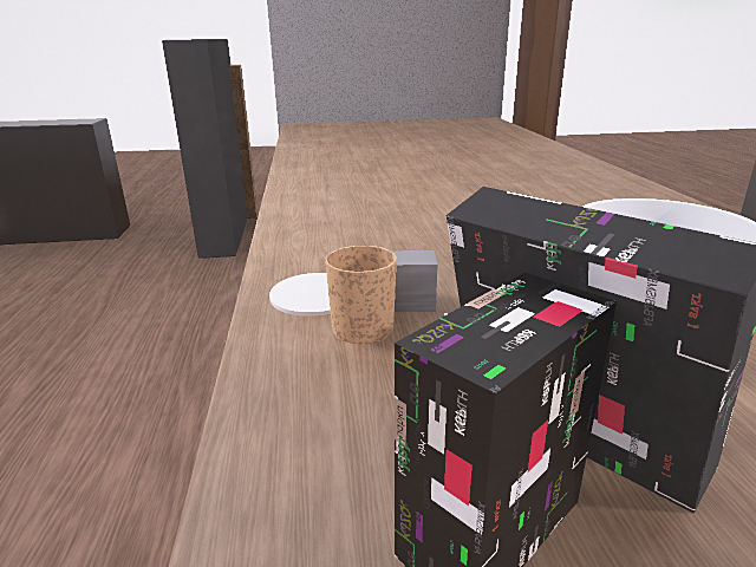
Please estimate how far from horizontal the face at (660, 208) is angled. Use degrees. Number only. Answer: 85
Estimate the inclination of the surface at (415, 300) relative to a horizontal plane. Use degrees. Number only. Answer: 90
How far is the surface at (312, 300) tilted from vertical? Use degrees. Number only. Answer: 90
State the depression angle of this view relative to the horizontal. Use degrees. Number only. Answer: 25
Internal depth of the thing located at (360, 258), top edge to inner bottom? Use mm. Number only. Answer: 59
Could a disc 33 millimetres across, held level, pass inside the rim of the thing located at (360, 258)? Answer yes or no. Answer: Yes.
